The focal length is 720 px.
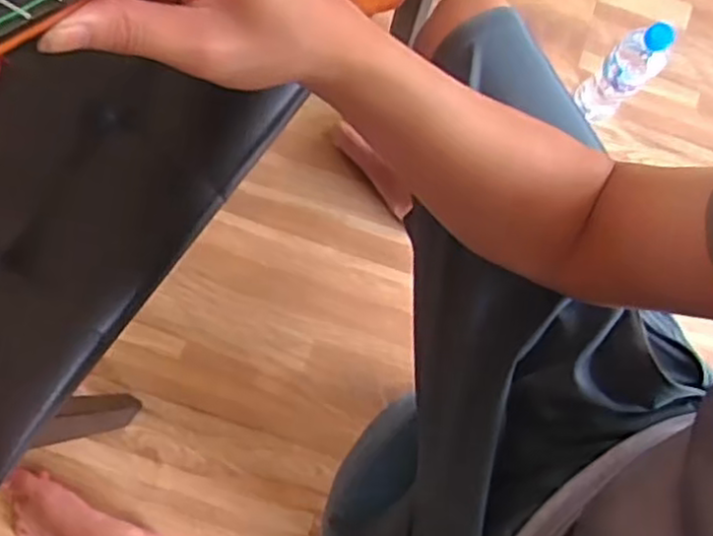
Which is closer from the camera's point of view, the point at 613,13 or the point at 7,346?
the point at 7,346

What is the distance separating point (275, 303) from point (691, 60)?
0.807m

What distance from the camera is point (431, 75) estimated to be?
382 millimetres

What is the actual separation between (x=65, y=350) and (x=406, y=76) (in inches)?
13.70

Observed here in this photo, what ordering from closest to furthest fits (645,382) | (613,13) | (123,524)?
1. (645,382)
2. (123,524)
3. (613,13)

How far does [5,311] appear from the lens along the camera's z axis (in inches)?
21.21

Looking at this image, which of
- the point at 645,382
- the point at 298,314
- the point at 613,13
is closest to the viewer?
the point at 645,382

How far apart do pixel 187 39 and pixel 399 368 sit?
811 millimetres

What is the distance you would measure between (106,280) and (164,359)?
1.544 ft

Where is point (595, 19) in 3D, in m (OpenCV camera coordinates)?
(0.392, -0.408, 1.187)

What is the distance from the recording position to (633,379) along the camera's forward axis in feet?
1.610

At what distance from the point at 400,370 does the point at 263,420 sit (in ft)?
0.676

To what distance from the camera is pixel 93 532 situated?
0.903 meters

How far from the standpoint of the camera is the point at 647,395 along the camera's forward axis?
491 mm

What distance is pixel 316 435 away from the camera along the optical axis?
101.6cm

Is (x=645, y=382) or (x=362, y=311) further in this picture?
(x=362, y=311)

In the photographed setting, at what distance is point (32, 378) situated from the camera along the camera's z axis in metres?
0.536

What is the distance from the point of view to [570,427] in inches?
20.09

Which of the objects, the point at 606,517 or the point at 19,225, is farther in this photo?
the point at 19,225

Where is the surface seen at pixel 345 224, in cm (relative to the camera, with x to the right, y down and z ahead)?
(-1.7, -6.5, 107.1)

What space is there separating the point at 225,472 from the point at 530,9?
860 mm

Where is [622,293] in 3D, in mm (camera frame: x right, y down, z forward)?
(163, 15, 443)

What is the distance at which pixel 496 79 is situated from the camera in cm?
56.0
